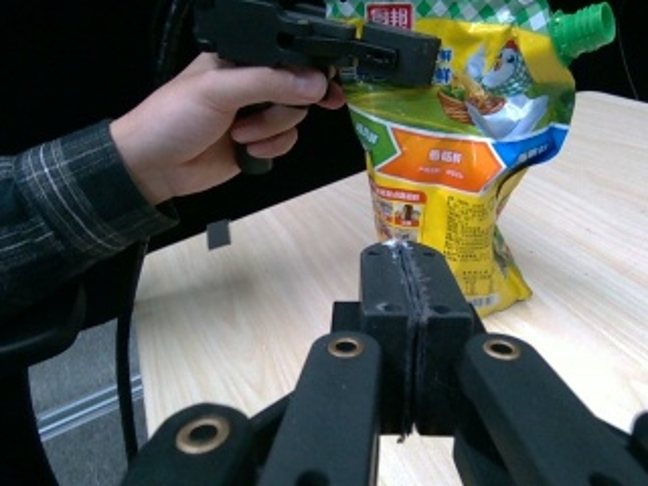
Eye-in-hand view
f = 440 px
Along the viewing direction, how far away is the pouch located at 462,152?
22.0cm
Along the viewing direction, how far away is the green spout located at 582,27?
18.1cm
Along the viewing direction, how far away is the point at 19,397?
34.8cm
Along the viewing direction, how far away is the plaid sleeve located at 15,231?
27.7cm
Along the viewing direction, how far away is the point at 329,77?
24.6cm
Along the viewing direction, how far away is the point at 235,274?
38.2cm
